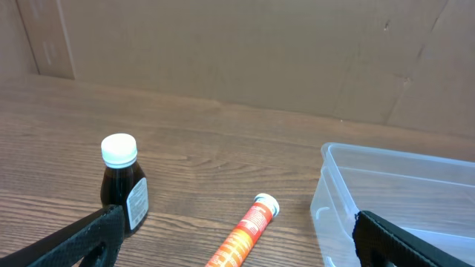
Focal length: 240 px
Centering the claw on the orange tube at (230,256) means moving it 0.7 centimetres to the left and 13.0 centimetres down.
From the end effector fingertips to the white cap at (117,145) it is 16.2 centimetres.
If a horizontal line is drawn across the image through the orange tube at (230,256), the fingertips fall above it.
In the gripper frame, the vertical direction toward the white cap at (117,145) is down.
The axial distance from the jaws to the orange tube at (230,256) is 8.1 centimetres.
